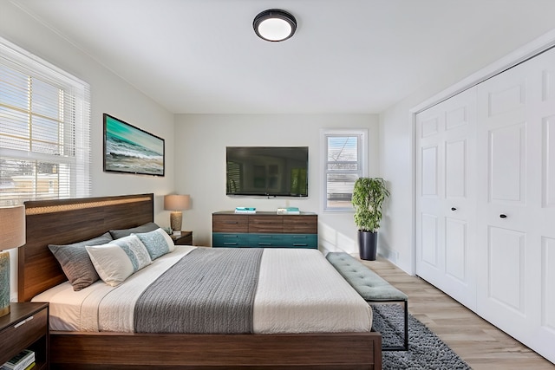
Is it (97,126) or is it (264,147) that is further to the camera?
(264,147)

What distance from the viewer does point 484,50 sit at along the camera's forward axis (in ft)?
7.35

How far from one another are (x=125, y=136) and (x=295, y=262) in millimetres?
2452

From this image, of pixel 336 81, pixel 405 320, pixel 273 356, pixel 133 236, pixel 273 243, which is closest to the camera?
pixel 273 356

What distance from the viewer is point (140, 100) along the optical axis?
333 centimetres

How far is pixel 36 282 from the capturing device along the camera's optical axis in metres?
1.74

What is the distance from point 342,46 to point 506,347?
280cm

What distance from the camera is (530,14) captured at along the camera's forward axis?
1.78 metres

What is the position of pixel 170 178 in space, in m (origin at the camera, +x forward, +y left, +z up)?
(4.30, 1.86, 0.12)

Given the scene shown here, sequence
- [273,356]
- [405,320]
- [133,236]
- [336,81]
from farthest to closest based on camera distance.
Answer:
1. [336,81]
2. [133,236]
3. [405,320]
4. [273,356]

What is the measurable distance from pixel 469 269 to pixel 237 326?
2380 millimetres

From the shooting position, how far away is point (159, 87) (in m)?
3.22

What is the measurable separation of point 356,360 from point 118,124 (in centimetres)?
317

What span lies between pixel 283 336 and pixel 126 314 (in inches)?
39.4

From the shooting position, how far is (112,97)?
2.75 metres

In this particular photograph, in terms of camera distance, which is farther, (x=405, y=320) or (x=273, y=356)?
(x=405, y=320)

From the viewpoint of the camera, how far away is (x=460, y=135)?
2.61m

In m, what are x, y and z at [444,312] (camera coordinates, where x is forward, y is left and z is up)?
(2.45, -1.65, -1.26)

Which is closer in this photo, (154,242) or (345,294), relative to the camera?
(345,294)

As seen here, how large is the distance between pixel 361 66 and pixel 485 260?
7.35 feet

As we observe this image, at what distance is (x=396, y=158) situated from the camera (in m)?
3.86

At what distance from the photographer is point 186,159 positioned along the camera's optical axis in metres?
4.48

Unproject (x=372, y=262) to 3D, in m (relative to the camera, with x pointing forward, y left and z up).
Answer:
(3.98, -1.53, -1.24)
